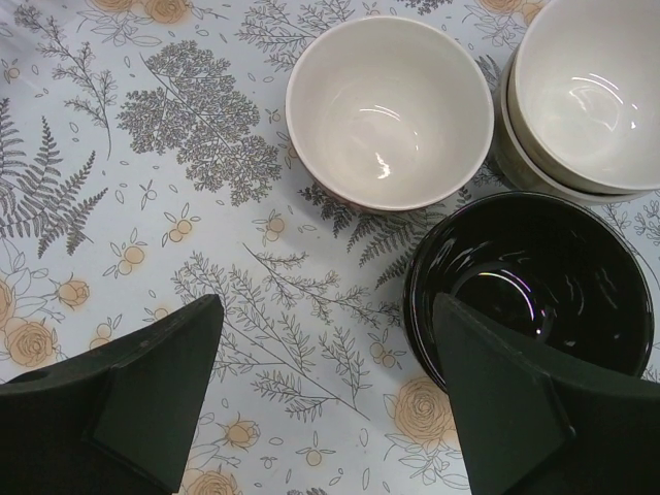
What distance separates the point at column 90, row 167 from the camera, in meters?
0.27 m
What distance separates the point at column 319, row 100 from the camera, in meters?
0.26 m
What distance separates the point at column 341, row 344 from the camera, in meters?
0.26 m
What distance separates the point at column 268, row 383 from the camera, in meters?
0.25 m
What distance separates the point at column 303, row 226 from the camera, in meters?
0.27 m
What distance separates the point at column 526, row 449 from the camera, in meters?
0.08 m
